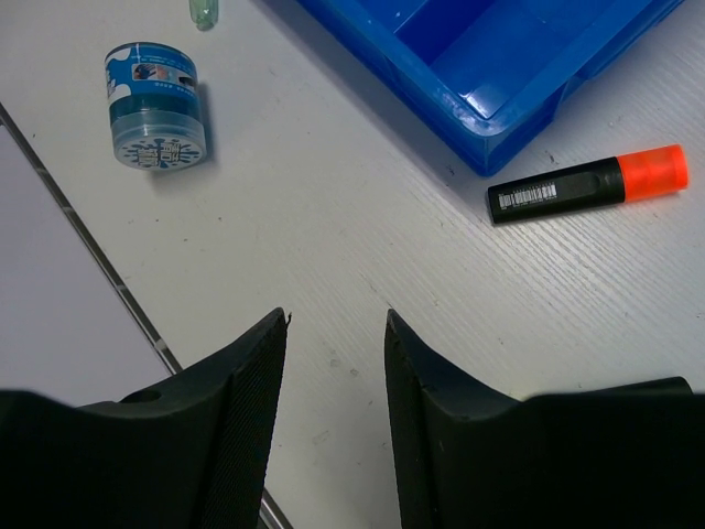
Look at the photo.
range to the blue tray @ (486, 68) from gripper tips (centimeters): 21.9
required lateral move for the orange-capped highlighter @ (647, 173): right
